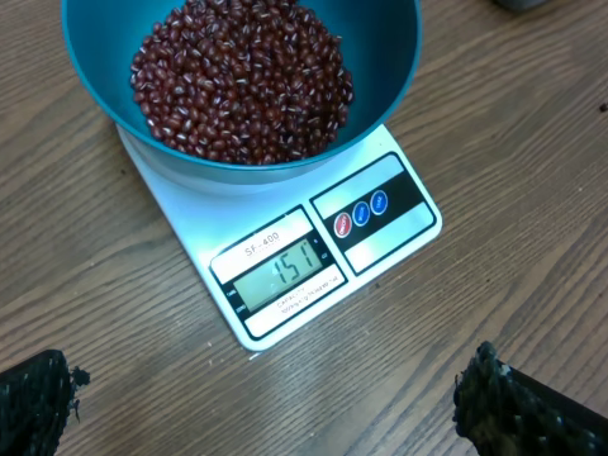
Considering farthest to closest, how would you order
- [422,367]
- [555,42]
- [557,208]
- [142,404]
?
[555,42], [557,208], [422,367], [142,404]

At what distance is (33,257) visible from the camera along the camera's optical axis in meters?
0.24

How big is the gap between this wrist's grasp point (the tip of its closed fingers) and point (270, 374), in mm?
161

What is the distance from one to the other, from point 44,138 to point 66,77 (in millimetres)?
48

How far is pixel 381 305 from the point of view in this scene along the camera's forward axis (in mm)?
268

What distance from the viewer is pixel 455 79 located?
0.32m

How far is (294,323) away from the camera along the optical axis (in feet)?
0.79

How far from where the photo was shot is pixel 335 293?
0.25 metres

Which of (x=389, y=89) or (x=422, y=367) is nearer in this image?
(x=389, y=89)

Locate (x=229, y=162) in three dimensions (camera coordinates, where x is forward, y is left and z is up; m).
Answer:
(0.220, 0.040, 0.035)

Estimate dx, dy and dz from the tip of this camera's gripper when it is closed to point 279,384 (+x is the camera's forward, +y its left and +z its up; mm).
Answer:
(150, 7, -60)

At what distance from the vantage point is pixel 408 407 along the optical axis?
10.04 inches

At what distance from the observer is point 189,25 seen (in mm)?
240

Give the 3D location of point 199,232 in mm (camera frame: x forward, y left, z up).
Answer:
(240, 62, -3)

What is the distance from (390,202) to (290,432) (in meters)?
0.15

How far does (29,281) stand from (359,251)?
201 mm

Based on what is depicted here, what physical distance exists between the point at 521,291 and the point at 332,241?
137mm

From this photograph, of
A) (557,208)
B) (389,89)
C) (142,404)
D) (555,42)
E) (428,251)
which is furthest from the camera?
(555,42)

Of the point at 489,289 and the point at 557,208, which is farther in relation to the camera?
the point at 557,208

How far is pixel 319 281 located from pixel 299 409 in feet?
0.25

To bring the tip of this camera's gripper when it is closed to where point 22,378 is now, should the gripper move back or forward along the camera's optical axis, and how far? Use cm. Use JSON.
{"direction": "back", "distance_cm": 2.0}

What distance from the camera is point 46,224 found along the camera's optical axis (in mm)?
245

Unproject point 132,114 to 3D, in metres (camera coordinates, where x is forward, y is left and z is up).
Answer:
(0.217, 0.093, 0.062)

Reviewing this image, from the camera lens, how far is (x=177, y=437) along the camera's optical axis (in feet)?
0.75

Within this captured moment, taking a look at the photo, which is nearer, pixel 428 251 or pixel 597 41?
pixel 428 251

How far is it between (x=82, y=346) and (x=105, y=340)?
0.01 metres

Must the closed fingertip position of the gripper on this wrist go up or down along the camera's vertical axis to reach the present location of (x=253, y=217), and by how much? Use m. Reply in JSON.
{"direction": "up", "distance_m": 0.041}
